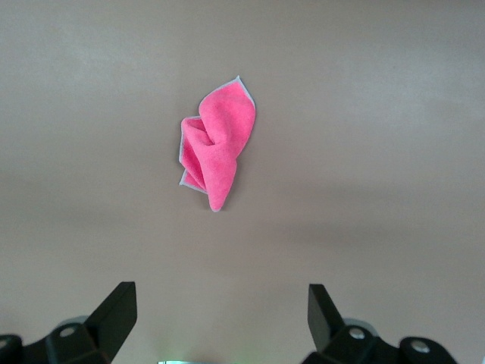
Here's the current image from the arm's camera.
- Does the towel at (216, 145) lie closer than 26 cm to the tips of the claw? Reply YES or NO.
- NO
